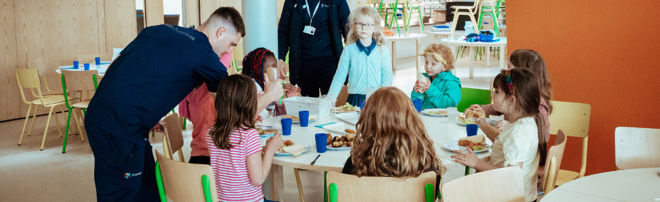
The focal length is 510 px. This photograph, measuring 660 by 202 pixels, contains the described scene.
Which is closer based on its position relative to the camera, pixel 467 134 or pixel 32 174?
pixel 467 134

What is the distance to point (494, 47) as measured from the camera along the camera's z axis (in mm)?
12305

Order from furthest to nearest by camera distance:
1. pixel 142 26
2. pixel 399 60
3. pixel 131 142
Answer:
pixel 399 60 > pixel 142 26 > pixel 131 142

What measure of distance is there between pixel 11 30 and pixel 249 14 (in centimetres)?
396

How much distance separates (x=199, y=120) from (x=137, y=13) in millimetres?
5601

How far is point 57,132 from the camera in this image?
572 cm

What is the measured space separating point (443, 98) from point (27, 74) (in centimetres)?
405

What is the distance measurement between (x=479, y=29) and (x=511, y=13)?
244 inches

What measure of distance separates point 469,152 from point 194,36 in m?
1.24

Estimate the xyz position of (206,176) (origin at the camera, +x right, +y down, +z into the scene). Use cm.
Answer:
(-44, 27, 182)

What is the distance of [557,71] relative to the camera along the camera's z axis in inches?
138

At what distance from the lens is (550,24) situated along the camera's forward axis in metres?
3.47

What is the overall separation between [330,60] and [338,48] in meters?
0.12

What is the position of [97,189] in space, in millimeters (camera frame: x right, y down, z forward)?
(-987, 376, 2182)

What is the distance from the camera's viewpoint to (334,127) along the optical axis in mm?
2691

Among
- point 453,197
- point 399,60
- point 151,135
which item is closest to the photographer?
point 453,197

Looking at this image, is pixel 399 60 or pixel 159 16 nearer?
pixel 159 16

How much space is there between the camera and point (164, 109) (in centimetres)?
217

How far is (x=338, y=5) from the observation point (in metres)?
4.22

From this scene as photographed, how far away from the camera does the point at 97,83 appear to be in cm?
488

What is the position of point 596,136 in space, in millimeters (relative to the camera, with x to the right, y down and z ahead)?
(1776, 238, 3422)

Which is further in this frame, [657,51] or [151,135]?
[151,135]

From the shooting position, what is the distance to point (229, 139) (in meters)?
1.99
